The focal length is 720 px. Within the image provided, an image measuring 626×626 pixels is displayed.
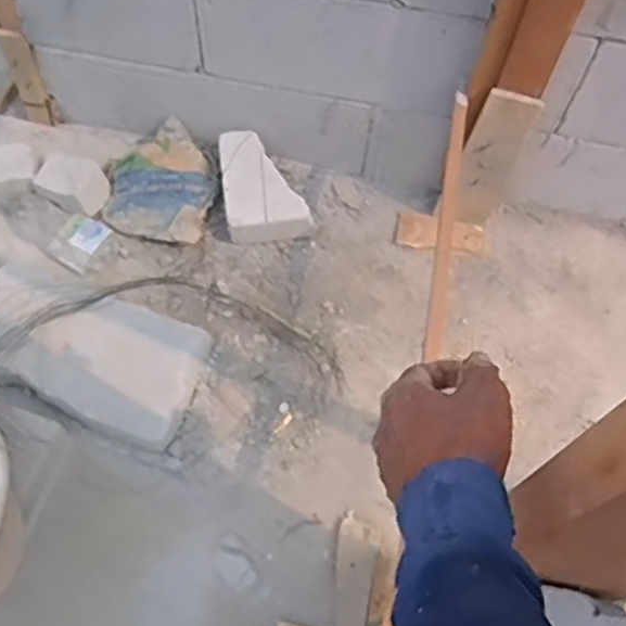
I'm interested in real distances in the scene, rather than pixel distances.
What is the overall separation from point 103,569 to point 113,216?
636 millimetres

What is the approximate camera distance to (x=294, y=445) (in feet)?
3.855

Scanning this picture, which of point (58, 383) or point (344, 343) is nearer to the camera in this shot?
point (58, 383)

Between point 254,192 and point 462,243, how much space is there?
41.3 cm

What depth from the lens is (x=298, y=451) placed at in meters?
1.171

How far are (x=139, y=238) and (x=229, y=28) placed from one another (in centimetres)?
40.5

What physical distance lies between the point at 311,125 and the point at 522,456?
70.0cm

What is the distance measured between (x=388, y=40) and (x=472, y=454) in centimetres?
92.7

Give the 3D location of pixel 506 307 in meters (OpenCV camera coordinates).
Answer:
(0.360, -0.010, 1.341)

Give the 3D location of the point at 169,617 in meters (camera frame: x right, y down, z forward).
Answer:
(-0.206, 0.439, 1.033)

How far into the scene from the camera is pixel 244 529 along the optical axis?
1.104 metres

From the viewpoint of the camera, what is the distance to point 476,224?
4.590 ft

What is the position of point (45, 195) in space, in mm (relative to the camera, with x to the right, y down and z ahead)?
(-507, -222, 1355)

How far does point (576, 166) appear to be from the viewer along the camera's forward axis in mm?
1307

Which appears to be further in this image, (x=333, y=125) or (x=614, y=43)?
(x=333, y=125)

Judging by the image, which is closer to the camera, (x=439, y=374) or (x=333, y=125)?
(x=439, y=374)

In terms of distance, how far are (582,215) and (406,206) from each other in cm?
35.0

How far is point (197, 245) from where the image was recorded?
1300mm

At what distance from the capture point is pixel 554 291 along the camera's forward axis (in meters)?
1.366

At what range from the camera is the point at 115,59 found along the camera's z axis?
4.207ft

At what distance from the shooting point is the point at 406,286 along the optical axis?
52.72 inches

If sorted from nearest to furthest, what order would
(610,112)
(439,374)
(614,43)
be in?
1. (439,374)
2. (614,43)
3. (610,112)

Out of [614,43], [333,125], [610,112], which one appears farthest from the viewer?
[333,125]
